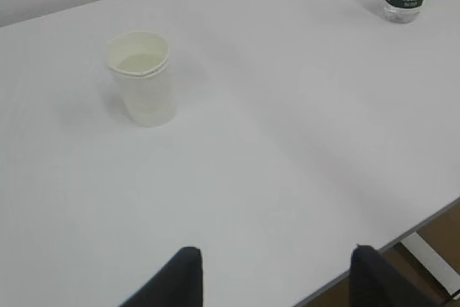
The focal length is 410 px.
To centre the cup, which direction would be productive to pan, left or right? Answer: left
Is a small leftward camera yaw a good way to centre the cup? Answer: yes
